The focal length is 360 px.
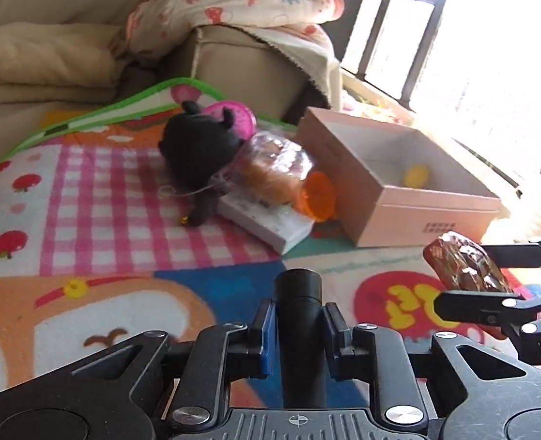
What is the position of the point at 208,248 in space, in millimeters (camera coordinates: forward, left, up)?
(287, 49, -22)

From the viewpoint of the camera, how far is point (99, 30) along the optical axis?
674 mm

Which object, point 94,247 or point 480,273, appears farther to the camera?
point 94,247

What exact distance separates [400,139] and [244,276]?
361 mm

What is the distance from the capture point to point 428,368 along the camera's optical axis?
84 mm

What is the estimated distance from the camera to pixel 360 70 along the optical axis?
3.196 m

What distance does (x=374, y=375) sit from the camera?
0.073 m

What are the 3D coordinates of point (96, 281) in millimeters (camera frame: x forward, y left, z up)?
(226, 120, -42)

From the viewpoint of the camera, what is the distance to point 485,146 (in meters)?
2.156

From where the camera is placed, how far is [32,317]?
0.186 meters

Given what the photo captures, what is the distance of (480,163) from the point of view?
2023 millimetres

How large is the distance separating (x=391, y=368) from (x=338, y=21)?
1.189 m

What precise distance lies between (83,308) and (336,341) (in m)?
0.176

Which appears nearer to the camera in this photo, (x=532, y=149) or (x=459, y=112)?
(x=532, y=149)

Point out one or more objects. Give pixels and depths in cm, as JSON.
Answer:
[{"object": "colourful play mat", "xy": [101, 212], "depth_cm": 28.3}]

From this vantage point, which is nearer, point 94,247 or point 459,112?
point 94,247

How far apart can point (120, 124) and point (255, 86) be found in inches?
8.50

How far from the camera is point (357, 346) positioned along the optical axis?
0.315ft
